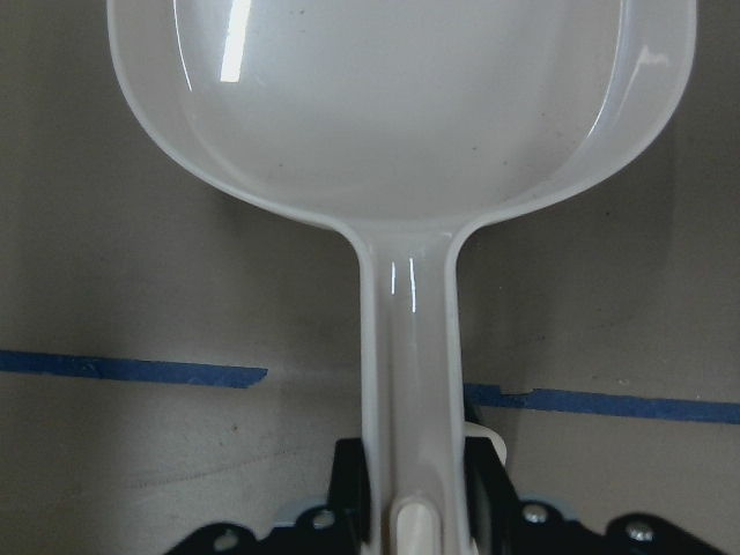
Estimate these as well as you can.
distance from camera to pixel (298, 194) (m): 0.231
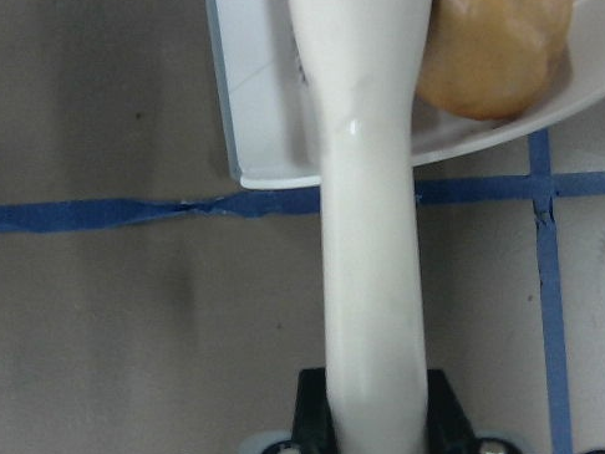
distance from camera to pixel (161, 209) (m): 0.205
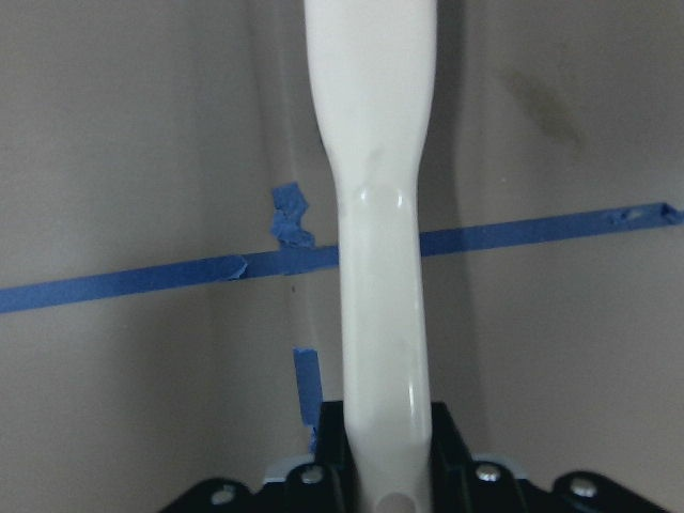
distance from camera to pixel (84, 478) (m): 0.214
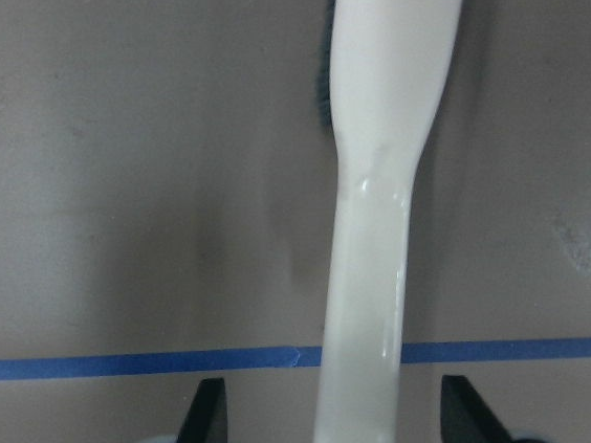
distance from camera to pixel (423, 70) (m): 0.152
